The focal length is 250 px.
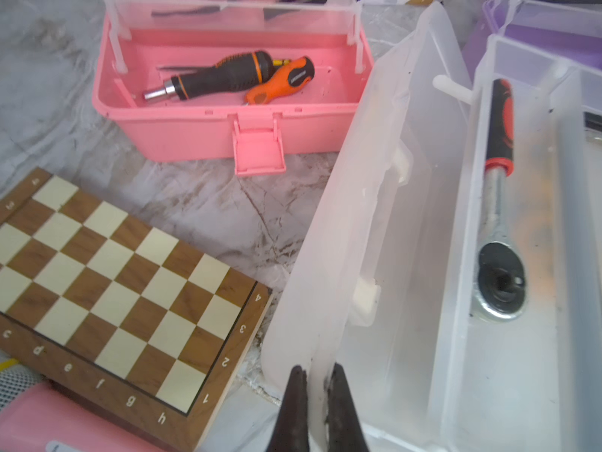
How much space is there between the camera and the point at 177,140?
264 millimetres

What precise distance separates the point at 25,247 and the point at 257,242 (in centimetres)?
18.3

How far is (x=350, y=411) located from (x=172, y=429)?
6.87 inches

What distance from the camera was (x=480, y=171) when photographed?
114mm

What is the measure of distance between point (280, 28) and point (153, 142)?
19.1cm

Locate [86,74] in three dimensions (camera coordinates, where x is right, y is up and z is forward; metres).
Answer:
(-0.255, 0.169, 0.329)

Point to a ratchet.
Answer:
(499, 219)

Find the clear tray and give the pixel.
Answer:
(529, 353)

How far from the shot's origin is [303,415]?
2.78 inches

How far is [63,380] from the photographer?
0.609 feet

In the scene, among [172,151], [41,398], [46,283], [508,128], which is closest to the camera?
[508,128]

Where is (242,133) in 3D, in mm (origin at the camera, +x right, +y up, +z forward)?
(-56, 83, 254)

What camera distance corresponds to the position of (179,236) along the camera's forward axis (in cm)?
26.3

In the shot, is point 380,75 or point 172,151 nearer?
point 380,75

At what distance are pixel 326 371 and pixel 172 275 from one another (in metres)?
0.181

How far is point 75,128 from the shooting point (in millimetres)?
300

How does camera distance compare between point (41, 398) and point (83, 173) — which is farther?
point (83, 173)

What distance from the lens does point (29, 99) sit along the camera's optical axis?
0.309 meters

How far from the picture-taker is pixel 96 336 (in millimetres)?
199
